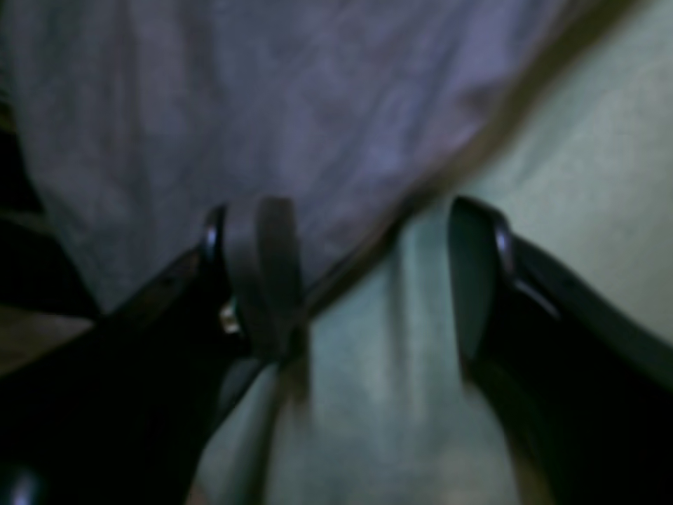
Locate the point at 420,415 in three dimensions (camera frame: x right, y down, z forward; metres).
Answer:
(0.026, 0.051, 0.118)

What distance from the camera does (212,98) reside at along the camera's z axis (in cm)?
18.3

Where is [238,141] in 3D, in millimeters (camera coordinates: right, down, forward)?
(-42, -49, 173)

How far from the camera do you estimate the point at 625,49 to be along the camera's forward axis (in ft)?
0.324

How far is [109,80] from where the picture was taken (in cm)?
23.0

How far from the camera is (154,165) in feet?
0.640

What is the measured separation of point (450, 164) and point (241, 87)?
106mm

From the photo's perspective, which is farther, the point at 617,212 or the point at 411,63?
the point at 411,63

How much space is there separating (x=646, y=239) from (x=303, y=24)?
0.494 ft

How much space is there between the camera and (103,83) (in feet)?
0.761

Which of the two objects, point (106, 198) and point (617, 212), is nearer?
point (617, 212)

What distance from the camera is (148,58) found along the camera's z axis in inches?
8.28

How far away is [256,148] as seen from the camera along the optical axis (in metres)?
0.168

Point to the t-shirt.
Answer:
[258,104]

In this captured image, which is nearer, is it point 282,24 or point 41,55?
point 282,24

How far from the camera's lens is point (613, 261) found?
9.2cm

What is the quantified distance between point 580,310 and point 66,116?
0.287m
